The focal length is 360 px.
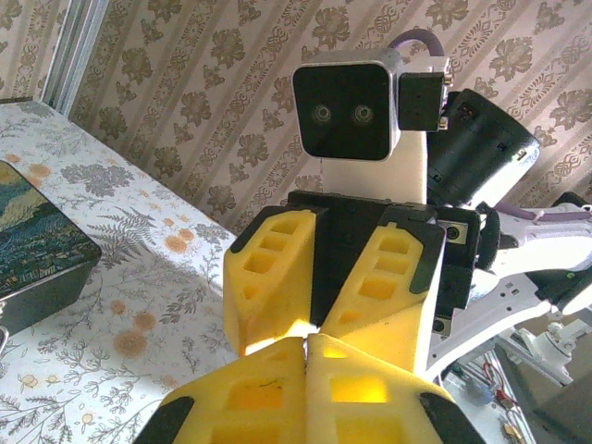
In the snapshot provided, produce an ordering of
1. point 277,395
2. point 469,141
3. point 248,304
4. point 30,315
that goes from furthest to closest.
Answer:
point 30,315 > point 469,141 > point 248,304 > point 277,395

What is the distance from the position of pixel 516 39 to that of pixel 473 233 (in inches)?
23.70

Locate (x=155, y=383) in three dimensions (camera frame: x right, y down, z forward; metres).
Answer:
(-0.171, 0.192, 0.426)

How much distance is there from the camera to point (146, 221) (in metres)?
0.630

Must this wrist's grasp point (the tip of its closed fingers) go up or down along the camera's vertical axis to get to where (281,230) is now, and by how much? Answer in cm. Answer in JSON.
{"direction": "up", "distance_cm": 3.1}

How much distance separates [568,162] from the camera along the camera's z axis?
0.650m

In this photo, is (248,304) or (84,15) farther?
(84,15)

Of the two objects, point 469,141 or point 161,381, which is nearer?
point 469,141

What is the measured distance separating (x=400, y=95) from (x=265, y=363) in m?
0.117

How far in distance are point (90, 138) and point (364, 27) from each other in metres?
0.566

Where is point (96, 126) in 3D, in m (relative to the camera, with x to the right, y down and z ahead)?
(-0.443, -0.210, 0.781)

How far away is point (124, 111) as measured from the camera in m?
0.756

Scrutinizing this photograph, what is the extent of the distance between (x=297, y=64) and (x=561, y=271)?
528mm

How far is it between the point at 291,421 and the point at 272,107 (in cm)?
69.4

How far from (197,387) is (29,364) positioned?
1.338 ft

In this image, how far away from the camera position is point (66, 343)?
0.400 m

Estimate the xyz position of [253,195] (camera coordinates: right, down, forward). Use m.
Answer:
(-0.098, -0.058, 0.780)

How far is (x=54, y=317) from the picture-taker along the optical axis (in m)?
0.413

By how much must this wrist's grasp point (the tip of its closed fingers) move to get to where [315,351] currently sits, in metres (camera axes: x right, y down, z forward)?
(0.002, -0.006, -0.014)

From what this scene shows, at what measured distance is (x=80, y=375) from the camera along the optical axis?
1.263ft

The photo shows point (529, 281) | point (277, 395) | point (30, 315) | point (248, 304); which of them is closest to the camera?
point (277, 395)

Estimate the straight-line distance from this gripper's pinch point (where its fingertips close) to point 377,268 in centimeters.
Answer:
4.5

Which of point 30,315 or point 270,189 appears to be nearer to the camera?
point 30,315

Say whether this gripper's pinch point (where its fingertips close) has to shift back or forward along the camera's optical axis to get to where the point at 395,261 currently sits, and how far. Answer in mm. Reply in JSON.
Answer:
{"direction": "forward", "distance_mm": 31}

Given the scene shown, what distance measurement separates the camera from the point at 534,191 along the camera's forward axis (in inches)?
26.76

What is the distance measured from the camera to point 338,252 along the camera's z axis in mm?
173

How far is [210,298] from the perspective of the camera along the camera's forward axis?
58.2 cm
